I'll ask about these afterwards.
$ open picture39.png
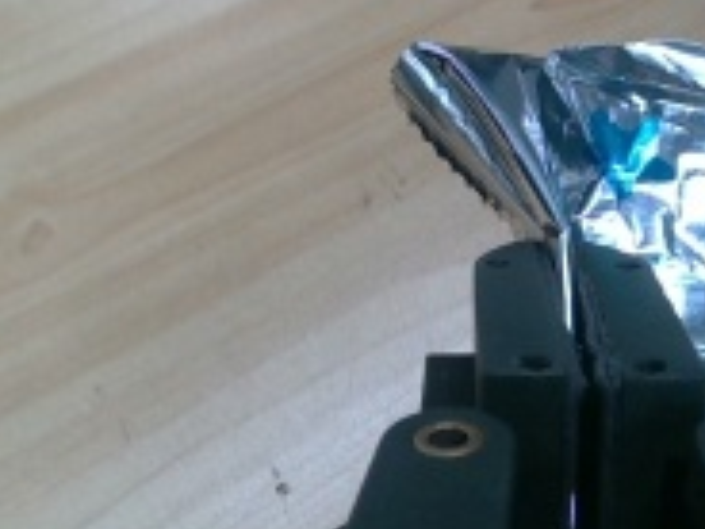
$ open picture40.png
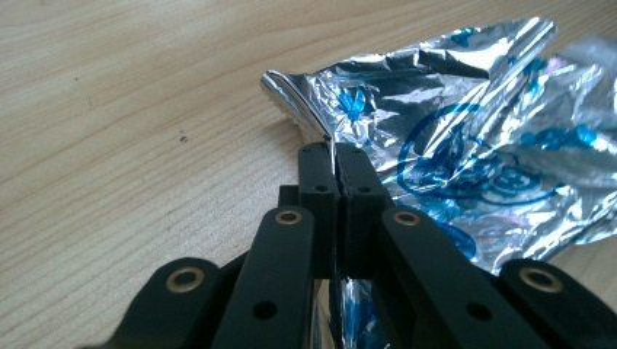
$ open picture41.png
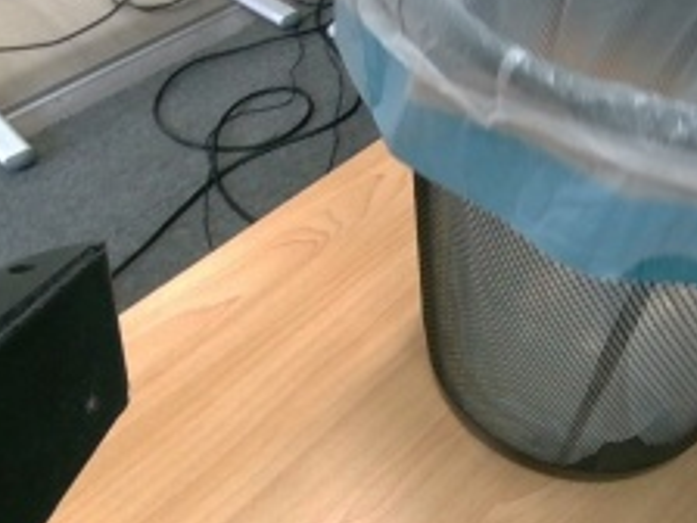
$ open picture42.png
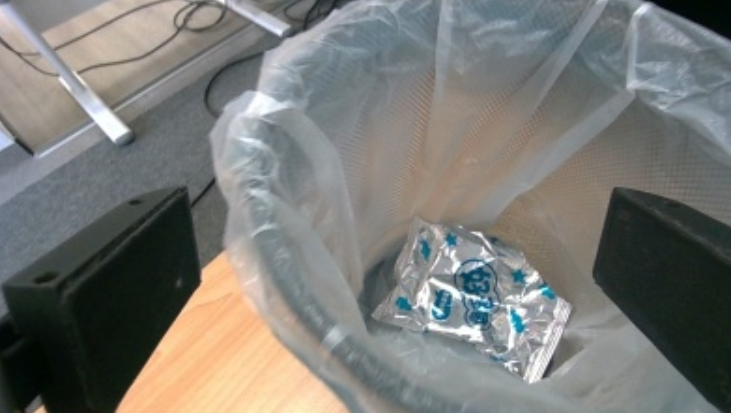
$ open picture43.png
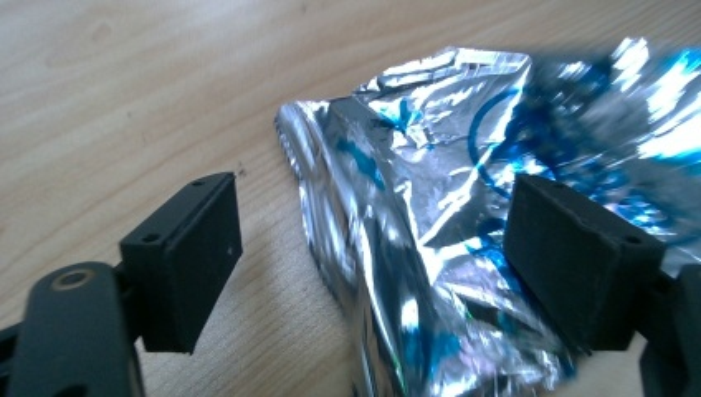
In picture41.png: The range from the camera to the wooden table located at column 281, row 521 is 0.375 m.
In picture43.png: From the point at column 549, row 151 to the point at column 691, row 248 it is 0.045 m.
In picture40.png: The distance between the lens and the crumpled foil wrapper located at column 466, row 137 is 0.116 m.
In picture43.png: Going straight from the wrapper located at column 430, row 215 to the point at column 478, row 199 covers 0.015 m.
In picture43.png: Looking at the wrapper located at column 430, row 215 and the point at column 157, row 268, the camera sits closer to the point at column 157, row 268.
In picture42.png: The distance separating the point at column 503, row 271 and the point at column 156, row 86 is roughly 1.612 m.
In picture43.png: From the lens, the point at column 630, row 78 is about 0.123 m away.
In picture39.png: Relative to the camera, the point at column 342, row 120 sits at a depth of 0.243 m.
